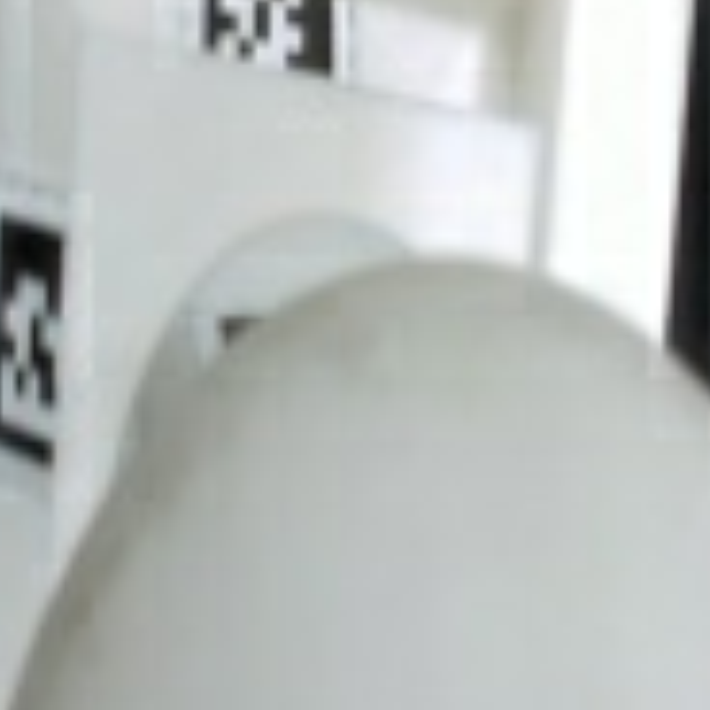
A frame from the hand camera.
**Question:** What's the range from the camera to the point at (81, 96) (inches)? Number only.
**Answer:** 5.4

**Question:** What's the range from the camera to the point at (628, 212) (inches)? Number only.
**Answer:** 7.4

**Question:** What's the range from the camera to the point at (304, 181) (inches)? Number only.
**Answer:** 5.7

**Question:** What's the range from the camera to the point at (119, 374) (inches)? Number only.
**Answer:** 5.5

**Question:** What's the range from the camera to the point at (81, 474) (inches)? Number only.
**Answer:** 5.5

